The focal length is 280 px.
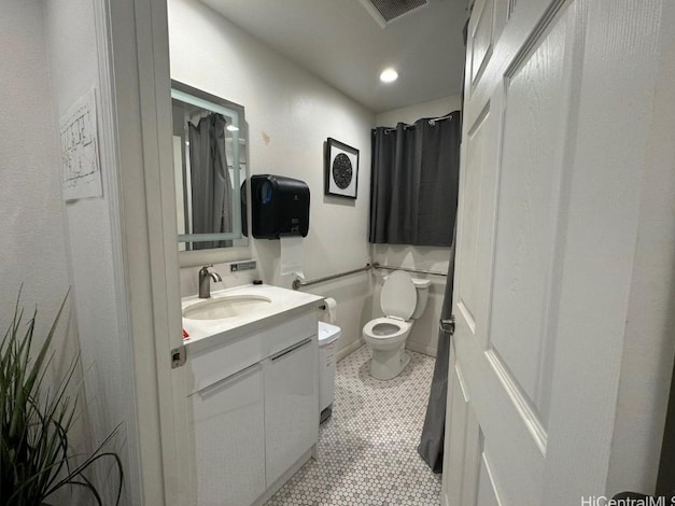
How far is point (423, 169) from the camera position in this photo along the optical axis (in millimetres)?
2489

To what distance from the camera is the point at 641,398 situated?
0.81 ft

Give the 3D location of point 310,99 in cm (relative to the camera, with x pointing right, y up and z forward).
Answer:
(-20, 111, 202)

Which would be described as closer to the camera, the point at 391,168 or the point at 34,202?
the point at 34,202

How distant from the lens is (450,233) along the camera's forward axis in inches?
94.9

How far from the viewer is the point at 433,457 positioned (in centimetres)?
145

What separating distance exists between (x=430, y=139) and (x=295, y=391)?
7.25 ft

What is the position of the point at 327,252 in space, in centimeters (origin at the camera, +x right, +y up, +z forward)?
(-8, 1, 230)

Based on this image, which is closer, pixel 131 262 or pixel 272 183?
pixel 131 262

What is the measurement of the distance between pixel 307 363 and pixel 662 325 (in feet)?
4.28

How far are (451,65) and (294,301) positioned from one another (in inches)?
73.5

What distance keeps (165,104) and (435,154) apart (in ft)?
7.21

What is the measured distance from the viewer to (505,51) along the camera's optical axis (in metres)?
0.59

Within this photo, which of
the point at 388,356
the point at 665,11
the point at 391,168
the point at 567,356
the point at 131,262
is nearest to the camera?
the point at 665,11

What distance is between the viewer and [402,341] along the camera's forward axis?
2226 millimetres

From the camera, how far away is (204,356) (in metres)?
0.93

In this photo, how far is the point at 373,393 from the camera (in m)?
2.10

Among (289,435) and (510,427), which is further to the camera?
(289,435)

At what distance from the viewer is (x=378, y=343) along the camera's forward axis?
2.12m

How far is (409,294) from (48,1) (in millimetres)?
2536

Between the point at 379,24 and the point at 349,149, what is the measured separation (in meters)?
0.98

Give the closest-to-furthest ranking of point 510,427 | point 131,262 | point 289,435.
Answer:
point 510,427
point 131,262
point 289,435

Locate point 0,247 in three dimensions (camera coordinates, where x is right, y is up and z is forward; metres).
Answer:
(-1.10, 0.02, 0.91)
